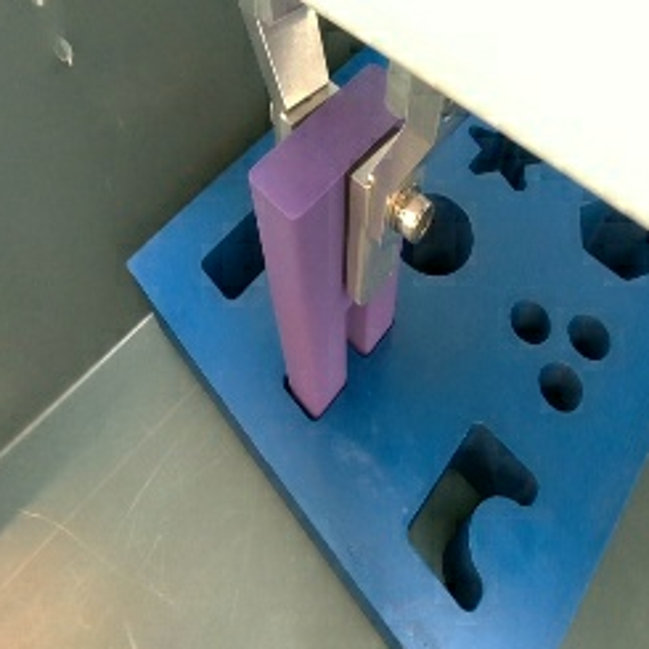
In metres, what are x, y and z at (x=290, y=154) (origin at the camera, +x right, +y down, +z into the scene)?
(-0.010, -0.037, 0.121)

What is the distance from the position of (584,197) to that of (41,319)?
30.2cm

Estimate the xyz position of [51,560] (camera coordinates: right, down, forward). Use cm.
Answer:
(-14.0, 9.1, 20.8)

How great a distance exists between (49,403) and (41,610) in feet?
0.279

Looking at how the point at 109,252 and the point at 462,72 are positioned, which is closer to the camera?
the point at 462,72

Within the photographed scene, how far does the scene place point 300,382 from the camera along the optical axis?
0.173 meters

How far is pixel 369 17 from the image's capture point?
7.3 cm

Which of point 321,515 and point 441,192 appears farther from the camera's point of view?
point 441,192

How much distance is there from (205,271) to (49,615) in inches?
5.85

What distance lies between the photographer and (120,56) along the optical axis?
0.685 feet

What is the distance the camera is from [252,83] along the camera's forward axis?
10.36 inches

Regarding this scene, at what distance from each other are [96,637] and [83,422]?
0.288ft

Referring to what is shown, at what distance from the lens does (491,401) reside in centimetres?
18.1

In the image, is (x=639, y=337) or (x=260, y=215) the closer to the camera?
(x=260, y=215)

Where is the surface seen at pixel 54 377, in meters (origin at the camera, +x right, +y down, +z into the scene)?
(-0.158, 0.023, 0.239)

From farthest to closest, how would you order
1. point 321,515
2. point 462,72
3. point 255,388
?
point 255,388 → point 321,515 → point 462,72

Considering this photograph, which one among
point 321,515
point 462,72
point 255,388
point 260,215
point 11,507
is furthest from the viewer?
point 11,507

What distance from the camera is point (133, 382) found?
0.247 meters

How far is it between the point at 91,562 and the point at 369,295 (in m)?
0.178

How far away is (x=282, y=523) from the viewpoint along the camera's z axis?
8.35 inches

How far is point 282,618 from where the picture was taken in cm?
19.5

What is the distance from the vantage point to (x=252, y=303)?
206mm
